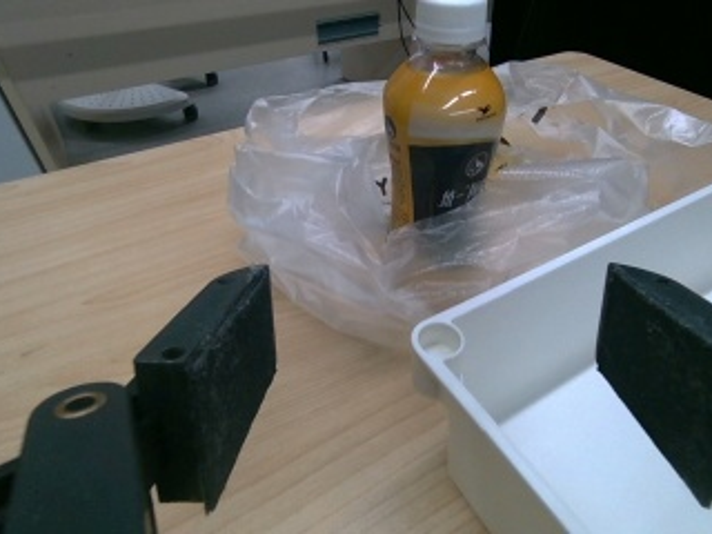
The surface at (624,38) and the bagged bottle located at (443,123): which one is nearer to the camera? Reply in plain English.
Comparing how far the surface at (624,38) and the bagged bottle located at (443,123) are from the camera, the nearer is the bagged bottle located at (443,123).
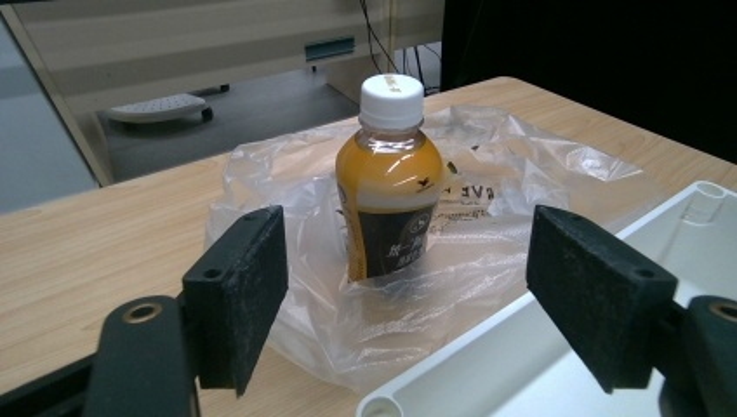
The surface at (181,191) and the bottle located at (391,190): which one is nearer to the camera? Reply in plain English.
Comparing how far the surface at (181,191) and the bottle located at (391,190) are from the camera, the nearer is the bottle located at (391,190).
